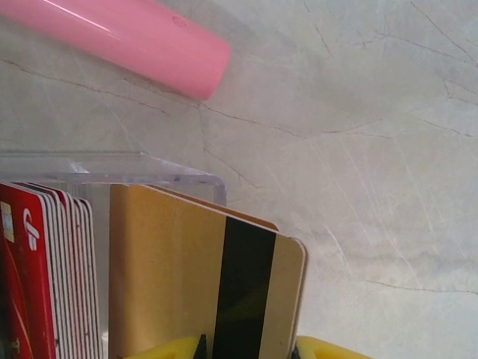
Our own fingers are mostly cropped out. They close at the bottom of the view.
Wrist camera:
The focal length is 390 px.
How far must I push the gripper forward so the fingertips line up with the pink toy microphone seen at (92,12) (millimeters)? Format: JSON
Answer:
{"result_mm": 63}
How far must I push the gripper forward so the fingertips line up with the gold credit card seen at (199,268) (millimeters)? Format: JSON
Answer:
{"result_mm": 8}
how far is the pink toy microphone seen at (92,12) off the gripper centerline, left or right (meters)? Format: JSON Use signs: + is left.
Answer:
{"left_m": 0.046}
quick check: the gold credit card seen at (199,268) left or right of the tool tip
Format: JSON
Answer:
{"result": "left"}
